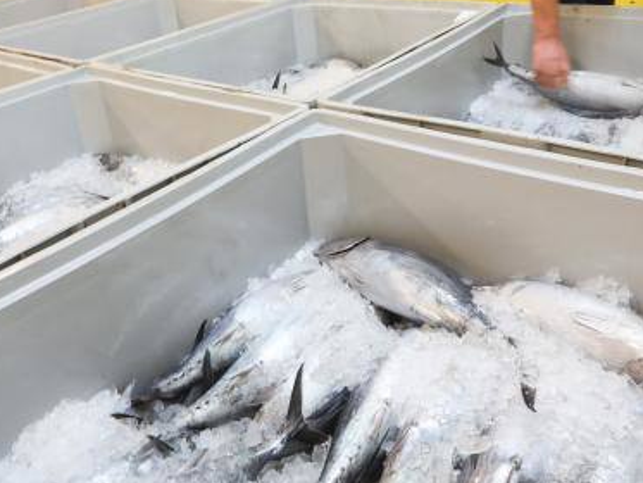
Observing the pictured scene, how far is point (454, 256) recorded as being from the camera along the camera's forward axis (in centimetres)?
138

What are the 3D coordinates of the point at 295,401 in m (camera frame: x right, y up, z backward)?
(-0.05, -0.28, -1.11)

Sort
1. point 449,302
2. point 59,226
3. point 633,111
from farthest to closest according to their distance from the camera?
point 633,111 → point 449,302 → point 59,226

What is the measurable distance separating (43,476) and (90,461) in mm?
75

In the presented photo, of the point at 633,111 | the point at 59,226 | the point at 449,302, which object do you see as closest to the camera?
the point at 59,226

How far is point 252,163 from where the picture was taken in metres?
1.29

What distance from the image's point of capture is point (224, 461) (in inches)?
42.9

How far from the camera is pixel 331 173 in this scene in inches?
56.4

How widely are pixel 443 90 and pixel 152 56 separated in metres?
1.00

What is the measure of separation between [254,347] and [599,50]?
1.60 meters

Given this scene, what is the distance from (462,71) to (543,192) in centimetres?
89

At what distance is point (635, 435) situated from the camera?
1.00 meters

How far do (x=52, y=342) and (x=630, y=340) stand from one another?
1007 millimetres

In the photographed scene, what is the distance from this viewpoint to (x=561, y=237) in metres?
1.20

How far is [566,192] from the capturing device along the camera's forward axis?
1143 mm

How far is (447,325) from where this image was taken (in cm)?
122

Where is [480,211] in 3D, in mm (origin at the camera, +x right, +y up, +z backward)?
(334, 73, -1276)

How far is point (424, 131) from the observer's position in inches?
51.4

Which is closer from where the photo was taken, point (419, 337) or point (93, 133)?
point (419, 337)

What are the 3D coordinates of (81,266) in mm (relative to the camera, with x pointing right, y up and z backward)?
(-420, -38, -1027)

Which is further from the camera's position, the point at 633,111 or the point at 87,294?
the point at 633,111

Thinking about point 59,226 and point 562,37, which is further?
point 562,37

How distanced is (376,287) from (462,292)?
0.59 feet
